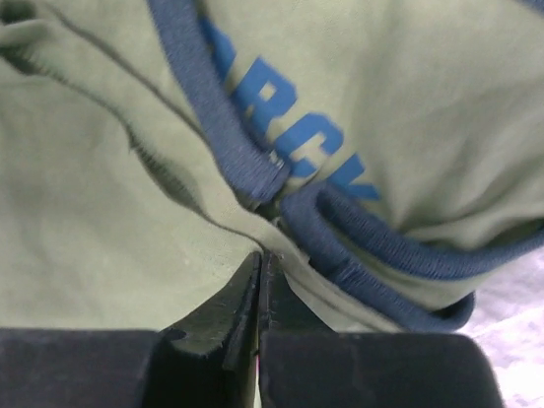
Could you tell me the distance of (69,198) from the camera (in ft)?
0.56

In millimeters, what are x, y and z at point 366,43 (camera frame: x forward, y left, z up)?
(128, -31, 53)

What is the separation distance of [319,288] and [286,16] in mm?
99

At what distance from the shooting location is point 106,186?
0.543 feet

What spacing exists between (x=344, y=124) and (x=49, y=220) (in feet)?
0.45

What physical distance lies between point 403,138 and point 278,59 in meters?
0.05

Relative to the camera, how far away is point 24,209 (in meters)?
0.18

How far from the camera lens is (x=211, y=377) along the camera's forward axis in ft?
0.16

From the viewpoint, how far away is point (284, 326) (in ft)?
0.26

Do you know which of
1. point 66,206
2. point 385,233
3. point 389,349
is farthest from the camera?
point 66,206

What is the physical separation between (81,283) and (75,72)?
0.10 metres

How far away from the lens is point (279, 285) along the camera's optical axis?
0.355ft

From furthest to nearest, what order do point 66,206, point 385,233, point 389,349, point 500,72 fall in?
1. point 66,206
2. point 385,233
3. point 500,72
4. point 389,349

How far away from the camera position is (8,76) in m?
0.15

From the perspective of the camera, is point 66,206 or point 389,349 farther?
point 66,206

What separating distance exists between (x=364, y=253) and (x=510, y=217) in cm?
5.4

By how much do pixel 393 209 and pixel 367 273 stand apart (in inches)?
1.04

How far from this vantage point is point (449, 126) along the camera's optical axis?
129 mm

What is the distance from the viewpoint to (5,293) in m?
0.19

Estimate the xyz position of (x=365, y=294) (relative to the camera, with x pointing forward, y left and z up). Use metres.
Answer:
(0.152, -0.037, -0.036)

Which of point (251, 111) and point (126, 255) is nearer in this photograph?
point (251, 111)

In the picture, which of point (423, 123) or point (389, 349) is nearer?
point (389, 349)

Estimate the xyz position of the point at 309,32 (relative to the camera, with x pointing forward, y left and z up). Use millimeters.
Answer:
(131, -13, 58)
